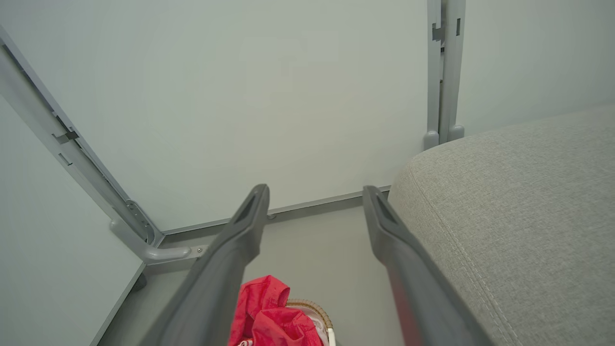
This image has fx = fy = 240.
The spot at (240, 265) sits 0.08 metres from the camera.
The camera is separated from the spot at (546, 212) by 0.22 metres.
From where the picture was taken, the spot at (409, 327) is about 0.06 metres away.
